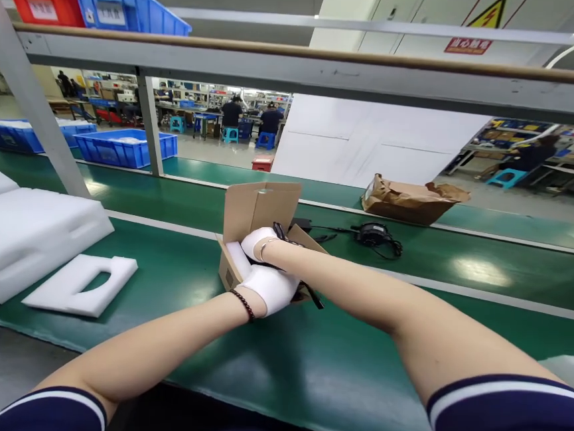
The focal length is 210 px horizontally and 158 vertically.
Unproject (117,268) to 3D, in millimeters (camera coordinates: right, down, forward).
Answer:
(-376, 157, 386)

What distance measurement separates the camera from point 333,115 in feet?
5.558

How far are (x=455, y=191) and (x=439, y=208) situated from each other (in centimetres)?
17.4

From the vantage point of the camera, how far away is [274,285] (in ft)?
0.992

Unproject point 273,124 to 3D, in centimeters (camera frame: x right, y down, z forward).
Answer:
(-34.4, -270.1, 464.9)

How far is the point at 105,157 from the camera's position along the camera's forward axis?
905 millimetres

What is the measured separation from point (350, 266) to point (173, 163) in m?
1.481

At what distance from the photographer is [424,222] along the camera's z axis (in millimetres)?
1051

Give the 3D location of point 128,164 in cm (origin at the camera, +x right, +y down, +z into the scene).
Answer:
(-84.3, -36.7, 93.6)

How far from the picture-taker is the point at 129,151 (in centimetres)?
88.5

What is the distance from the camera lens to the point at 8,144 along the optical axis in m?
0.812

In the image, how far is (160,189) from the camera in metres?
0.978

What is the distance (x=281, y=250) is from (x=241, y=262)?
11.0 cm

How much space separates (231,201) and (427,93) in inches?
15.42

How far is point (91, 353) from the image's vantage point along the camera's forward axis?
0.186 meters

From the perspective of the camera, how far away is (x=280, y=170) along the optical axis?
2.026m
